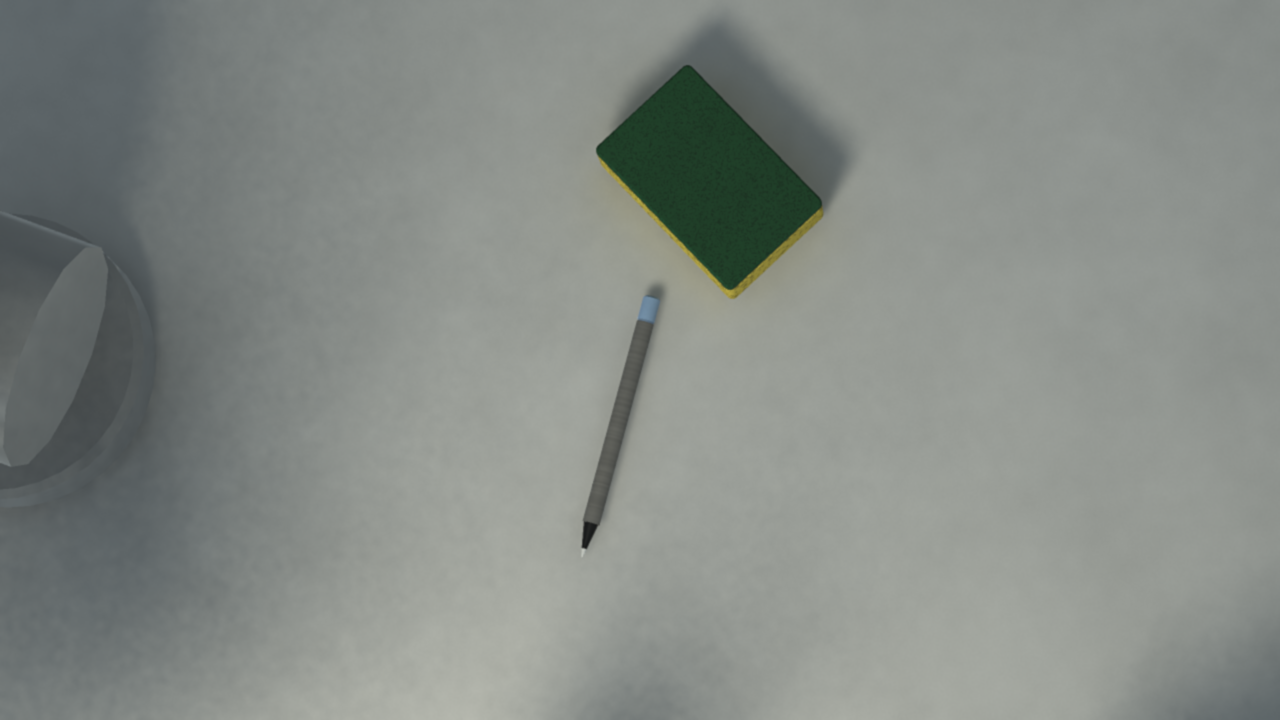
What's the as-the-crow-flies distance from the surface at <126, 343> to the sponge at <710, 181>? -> Approximately 0.9 ft.
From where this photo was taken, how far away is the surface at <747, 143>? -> Approximately 5.7 ft.
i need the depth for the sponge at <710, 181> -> Approximately 5.7 ft.
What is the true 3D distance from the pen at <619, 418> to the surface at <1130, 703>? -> Approximately 0.9 ft.
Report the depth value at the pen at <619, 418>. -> Approximately 5.7 ft.
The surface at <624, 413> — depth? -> Approximately 5.7 ft.
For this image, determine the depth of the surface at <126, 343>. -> Approximately 5.7 ft.
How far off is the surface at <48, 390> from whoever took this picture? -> Approximately 5.4 ft.
